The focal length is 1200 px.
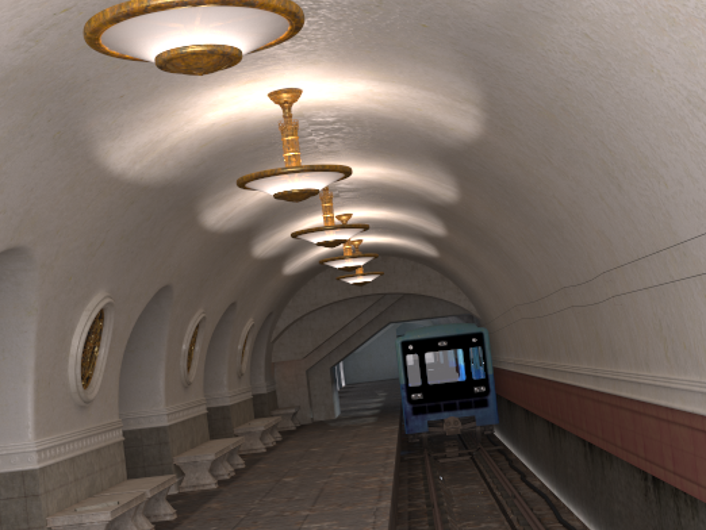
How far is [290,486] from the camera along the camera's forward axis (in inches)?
637

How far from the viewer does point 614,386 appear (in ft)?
39.8

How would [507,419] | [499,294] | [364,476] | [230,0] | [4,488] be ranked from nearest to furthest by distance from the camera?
[230,0], [4,488], [364,476], [499,294], [507,419]

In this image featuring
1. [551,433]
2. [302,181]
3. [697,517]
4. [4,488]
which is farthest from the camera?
[551,433]

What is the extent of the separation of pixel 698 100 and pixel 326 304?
24.0 m

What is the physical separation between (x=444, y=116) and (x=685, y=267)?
10.8ft

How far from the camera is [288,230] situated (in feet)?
65.2

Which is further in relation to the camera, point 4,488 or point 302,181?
point 4,488

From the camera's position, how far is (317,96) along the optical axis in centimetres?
1078

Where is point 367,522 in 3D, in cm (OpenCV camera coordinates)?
(14, 257, 1185)

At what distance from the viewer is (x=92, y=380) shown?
1301 centimetres

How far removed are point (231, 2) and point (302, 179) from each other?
4.97 m

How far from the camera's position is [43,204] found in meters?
9.63

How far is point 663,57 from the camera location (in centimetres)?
601

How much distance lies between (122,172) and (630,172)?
4.68 meters

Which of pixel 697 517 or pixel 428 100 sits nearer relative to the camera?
pixel 697 517

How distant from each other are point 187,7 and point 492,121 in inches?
203

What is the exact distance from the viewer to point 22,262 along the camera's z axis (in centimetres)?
1023

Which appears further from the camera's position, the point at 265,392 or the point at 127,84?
the point at 265,392

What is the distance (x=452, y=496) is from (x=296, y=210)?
22.4 ft

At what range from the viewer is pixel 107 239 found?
11873 millimetres

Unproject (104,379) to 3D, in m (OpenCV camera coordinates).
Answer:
(-2.83, 1.31, 13.67)

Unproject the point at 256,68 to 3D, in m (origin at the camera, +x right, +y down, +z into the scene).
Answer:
(-0.75, -1.53, 9.51)
